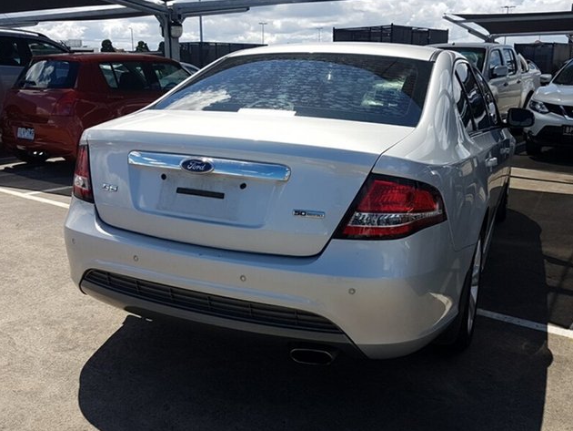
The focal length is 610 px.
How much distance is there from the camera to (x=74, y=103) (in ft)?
25.0

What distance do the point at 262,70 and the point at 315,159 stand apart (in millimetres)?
1197

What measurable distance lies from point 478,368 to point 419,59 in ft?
5.38

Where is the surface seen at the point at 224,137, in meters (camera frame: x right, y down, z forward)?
(-0.25, -0.32, 2.46)

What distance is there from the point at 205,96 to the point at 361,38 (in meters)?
21.3

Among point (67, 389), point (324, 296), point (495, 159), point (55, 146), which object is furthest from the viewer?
point (55, 146)

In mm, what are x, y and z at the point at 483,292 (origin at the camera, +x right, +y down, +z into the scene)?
(1332, 523, 4112)

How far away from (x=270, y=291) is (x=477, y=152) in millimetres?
1490

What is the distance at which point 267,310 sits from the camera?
94.2 inches

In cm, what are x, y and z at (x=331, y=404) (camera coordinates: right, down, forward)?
(20, 85, 275)

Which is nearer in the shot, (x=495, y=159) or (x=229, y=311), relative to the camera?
(x=229, y=311)

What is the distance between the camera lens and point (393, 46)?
3.54m

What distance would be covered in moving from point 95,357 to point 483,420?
1904 millimetres

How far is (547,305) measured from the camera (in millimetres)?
3914

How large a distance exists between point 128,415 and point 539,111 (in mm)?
8653

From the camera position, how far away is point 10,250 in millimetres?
4777

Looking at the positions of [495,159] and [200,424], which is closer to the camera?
[200,424]

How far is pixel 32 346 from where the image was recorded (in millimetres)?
3213

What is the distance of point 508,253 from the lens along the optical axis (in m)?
4.94

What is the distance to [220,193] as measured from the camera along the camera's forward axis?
2.42 meters

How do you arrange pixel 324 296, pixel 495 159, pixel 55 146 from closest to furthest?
pixel 324 296, pixel 495 159, pixel 55 146

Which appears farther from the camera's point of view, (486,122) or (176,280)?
(486,122)

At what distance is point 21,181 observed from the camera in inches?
303
